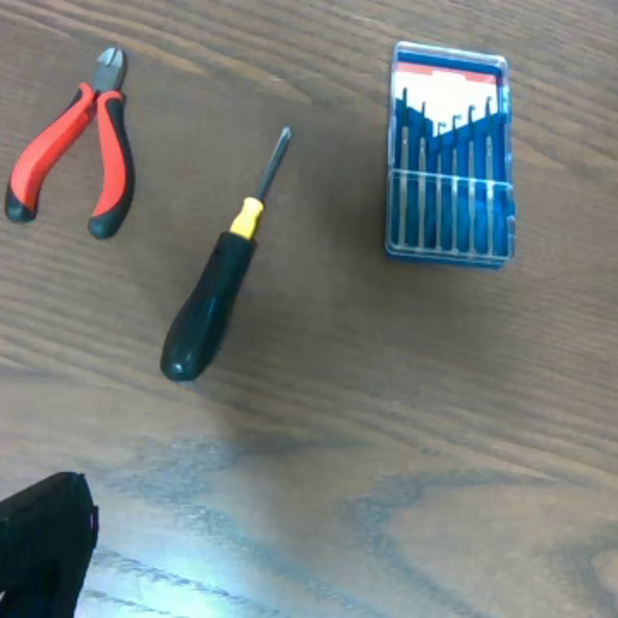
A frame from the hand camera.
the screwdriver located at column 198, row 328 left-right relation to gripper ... Left.
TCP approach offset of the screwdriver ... 6.4in.
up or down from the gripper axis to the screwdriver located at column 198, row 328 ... Down.
